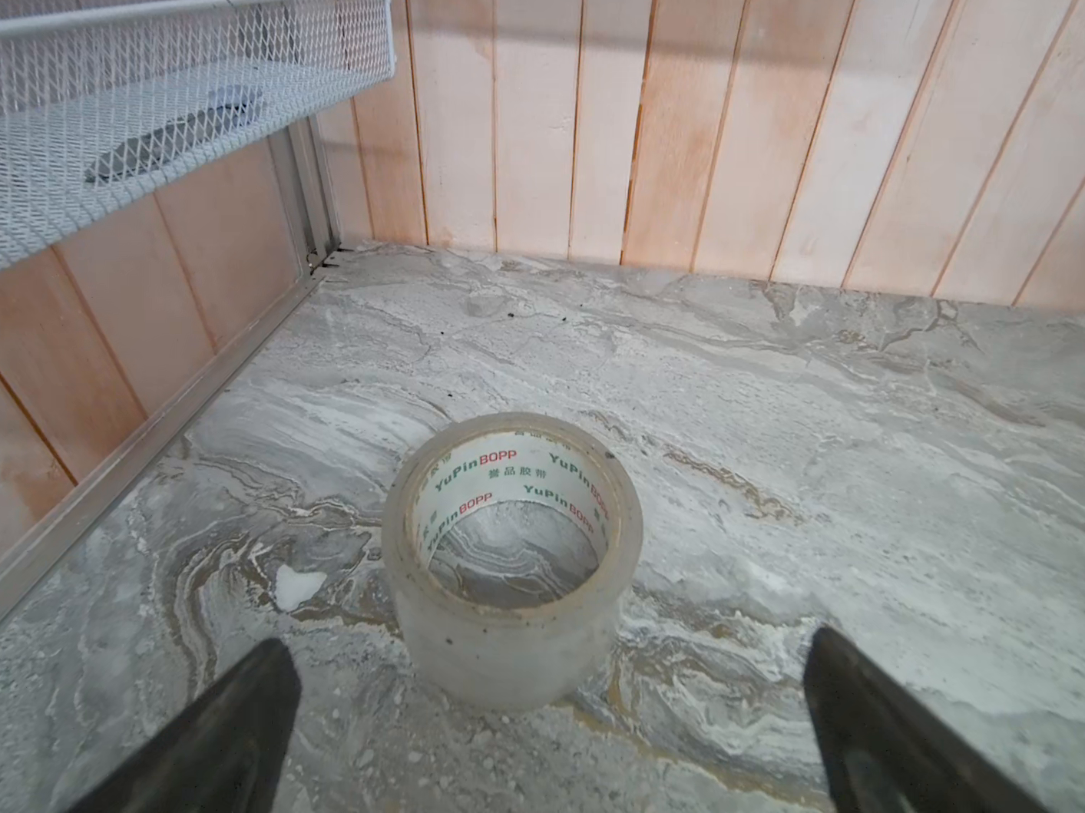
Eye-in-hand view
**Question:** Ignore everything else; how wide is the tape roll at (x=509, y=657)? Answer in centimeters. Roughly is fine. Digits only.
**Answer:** 9

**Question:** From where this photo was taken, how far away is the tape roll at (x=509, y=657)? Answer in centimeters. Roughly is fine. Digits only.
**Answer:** 16

